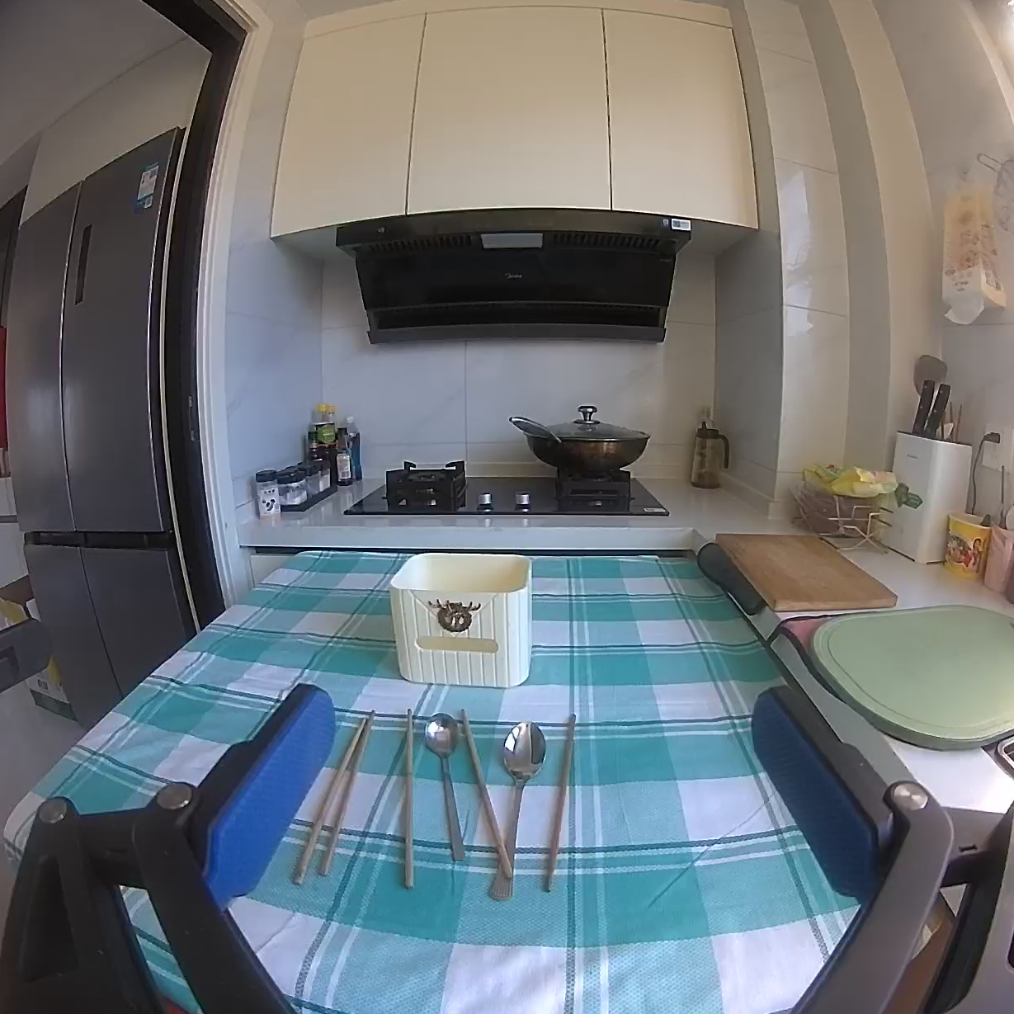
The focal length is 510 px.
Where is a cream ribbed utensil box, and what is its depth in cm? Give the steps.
Pixel: (459, 608)
Edges: (393, 620), (530, 620)
Size in pixels = 530 - 393 = 137 px
Actual size ≈ 16.0 cm
Depth = focal length × actual size / size in pixels = 510 × 16.0 / 137 = 59.6 cm
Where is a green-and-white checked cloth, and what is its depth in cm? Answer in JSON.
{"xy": [694, 913], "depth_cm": 28.2}
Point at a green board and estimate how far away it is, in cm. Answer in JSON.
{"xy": [936, 675], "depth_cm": 42.3}
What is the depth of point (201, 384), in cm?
87.5
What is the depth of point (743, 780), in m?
0.415
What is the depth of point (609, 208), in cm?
102.3
